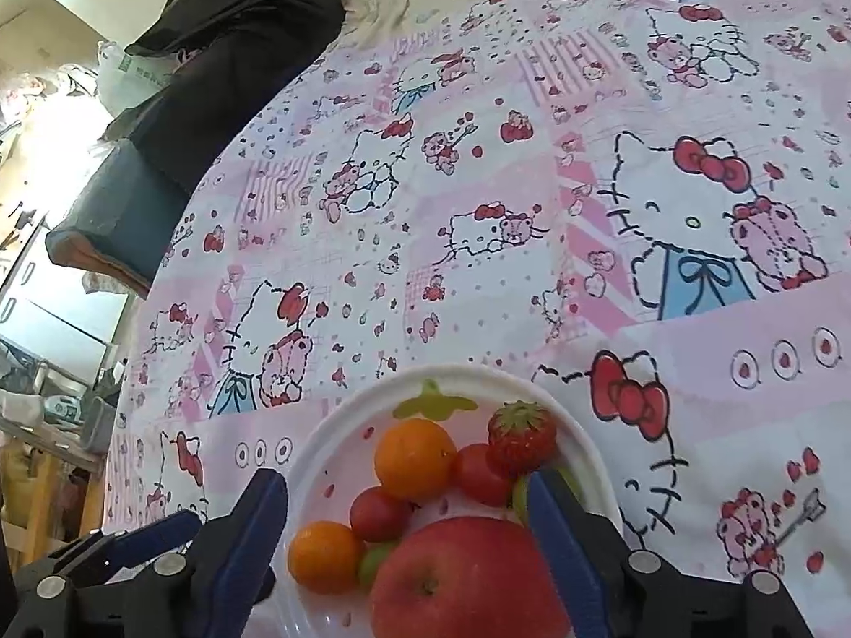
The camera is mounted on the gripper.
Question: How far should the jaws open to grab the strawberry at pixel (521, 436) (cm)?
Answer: ~3.1 centimeters

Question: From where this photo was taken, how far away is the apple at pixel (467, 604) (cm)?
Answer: ~13.9 centimeters

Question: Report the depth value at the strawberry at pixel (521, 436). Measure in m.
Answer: ~0.189 meters

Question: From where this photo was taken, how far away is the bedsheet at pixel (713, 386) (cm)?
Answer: ~16.2 centimeters

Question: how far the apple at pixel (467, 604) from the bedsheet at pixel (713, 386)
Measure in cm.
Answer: ~13.7 centimeters

